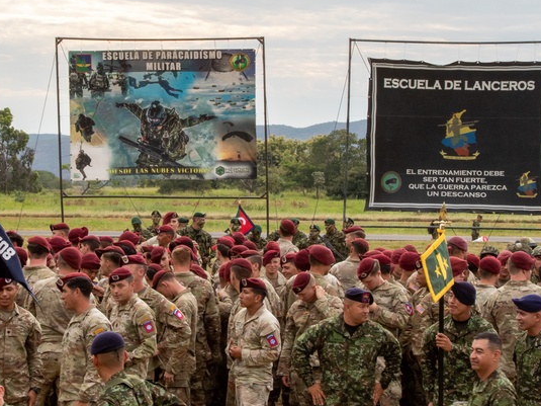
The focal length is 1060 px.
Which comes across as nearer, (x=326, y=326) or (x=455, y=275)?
(x=326, y=326)

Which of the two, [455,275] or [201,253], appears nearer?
[455,275]

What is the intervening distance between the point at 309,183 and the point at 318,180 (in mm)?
7895

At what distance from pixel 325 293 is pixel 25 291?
10.1ft

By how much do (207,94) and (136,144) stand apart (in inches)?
70.8

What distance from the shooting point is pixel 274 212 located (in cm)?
4330

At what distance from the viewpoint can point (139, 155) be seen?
852 inches

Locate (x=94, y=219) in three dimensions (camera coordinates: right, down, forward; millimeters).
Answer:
(-6792, 630, 40489)

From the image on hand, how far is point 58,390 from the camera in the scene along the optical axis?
413 inches

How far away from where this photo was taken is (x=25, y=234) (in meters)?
34.1

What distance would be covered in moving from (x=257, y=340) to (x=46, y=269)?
255 centimetres

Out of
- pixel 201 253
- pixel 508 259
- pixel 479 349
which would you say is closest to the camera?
pixel 479 349

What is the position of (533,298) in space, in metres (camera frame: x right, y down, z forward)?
(2.18, 0.79, 8.99)

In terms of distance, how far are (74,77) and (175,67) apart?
208 cm

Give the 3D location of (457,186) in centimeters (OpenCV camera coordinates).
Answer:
(373, -33, 2141)

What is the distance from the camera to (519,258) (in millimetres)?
10718

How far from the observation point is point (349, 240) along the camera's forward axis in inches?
625

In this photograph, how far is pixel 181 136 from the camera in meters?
21.5

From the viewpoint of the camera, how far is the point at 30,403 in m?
9.64

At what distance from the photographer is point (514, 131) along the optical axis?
842 inches

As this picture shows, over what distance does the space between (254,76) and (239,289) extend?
1036 centimetres

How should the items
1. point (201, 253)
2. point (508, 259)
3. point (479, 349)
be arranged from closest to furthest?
point (479, 349) → point (508, 259) → point (201, 253)

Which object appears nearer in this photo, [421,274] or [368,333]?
[368,333]
